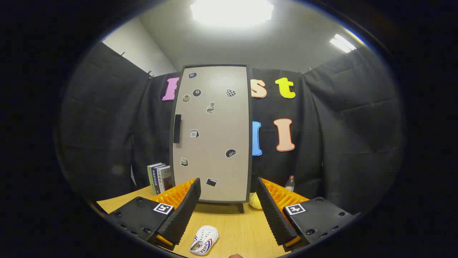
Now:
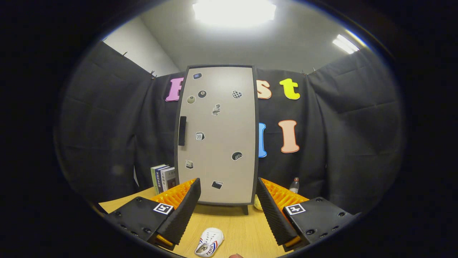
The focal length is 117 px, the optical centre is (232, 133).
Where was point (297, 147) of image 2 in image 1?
[292, 146]
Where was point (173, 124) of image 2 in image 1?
[168, 123]
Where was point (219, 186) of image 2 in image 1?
[214, 183]
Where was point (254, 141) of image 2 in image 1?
[248, 138]
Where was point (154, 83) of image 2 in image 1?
[151, 83]
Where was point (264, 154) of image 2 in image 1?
[259, 152]
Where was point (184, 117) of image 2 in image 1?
[179, 115]
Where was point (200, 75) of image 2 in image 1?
[195, 74]
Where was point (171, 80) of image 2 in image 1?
[168, 80]
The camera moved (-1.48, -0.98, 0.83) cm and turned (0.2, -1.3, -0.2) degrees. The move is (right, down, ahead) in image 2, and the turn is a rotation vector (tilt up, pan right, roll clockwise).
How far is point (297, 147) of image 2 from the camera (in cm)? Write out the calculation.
In image 1: (292, 146)
Lens distortion: too large to triangulate
Depth by eye ≈ 87.8 cm
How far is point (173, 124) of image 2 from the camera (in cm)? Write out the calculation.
In image 1: (168, 123)
Lens distortion: too large to triangulate
Depth by eye ≈ 100.1 cm
